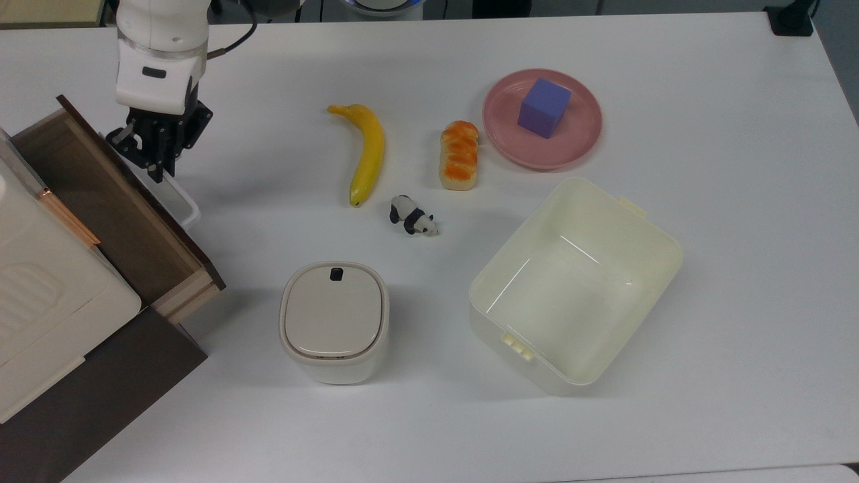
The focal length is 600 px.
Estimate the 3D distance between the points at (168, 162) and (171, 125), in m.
0.073
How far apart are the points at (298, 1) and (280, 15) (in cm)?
2.7
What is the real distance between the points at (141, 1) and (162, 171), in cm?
26.4
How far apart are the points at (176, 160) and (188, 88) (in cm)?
19.8
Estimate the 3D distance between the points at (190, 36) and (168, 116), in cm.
10.9
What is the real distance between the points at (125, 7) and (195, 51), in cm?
7.2
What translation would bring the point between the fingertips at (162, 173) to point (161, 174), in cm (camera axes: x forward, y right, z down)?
-1.7, 0.7, 0.3
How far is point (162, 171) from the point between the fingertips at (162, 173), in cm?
2.4
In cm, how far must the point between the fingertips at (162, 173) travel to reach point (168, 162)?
2.5
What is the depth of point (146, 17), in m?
0.562
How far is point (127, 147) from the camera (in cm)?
68.2
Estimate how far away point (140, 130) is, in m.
0.679
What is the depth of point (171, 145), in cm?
74.4
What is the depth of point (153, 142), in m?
0.711
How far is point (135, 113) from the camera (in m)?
0.664
